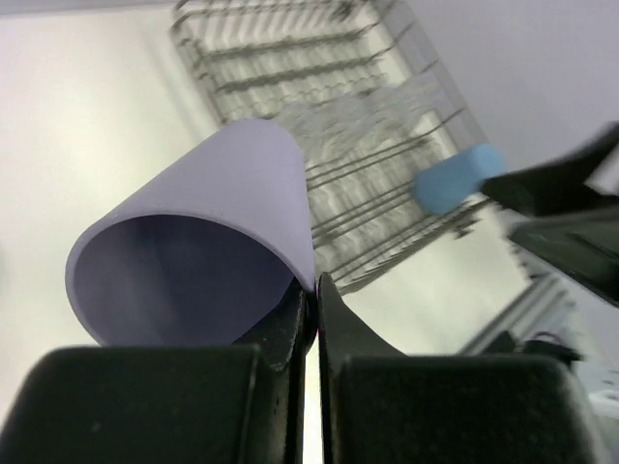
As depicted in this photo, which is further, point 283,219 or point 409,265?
point 409,265

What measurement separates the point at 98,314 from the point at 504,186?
303 mm

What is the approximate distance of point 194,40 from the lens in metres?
0.564

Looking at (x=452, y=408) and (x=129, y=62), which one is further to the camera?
(x=129, y=62)

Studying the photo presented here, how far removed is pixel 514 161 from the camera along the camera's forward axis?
2.456 feet

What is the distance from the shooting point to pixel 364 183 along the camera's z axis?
0.634m

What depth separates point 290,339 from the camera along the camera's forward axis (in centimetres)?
8.4

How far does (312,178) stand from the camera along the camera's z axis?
59.1 cm

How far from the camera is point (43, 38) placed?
48.2cm

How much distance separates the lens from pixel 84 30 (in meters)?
0.509

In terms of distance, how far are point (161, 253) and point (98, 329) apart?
0.153 ft

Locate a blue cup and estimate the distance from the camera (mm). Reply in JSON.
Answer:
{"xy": [456, 177], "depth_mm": 590}

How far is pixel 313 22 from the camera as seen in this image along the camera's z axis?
0.697m

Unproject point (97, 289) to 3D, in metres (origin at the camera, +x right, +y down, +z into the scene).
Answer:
(-0.077, 0.020, 0.132)

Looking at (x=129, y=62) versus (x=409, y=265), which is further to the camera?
(x=409, y=265)

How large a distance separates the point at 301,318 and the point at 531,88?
752 millimetres

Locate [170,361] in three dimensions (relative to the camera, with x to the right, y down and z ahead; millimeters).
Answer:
(-13, 12, 34)

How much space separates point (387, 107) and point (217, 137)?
0.452 metres
